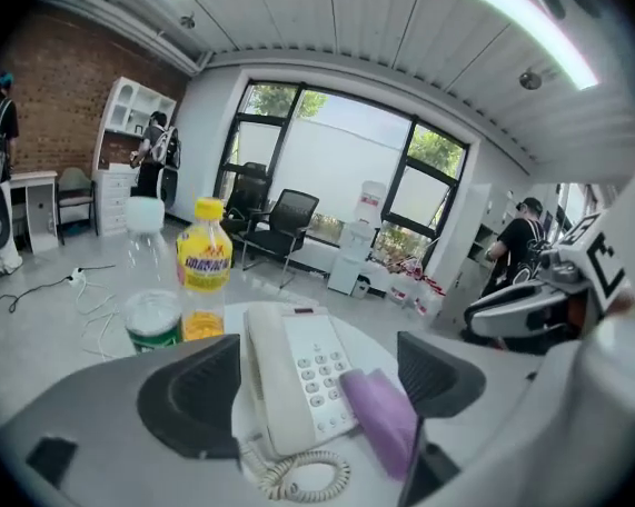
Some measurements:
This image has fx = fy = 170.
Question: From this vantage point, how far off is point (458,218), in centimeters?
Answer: 177.5

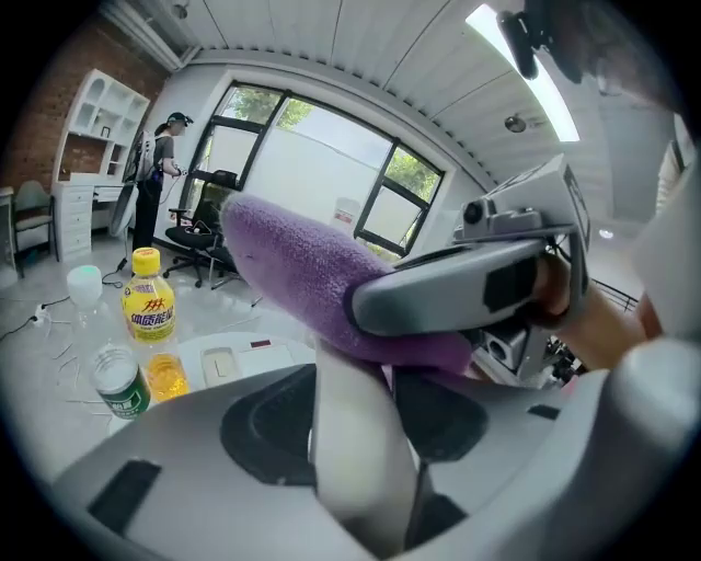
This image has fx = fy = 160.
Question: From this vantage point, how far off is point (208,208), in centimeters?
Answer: 141.9

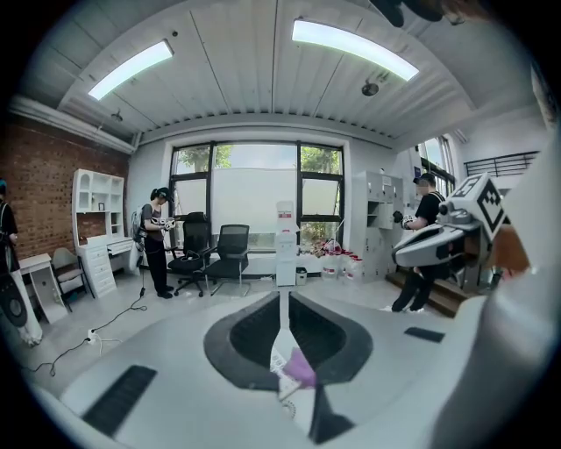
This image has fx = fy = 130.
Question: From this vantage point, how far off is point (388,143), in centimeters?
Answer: 211.1

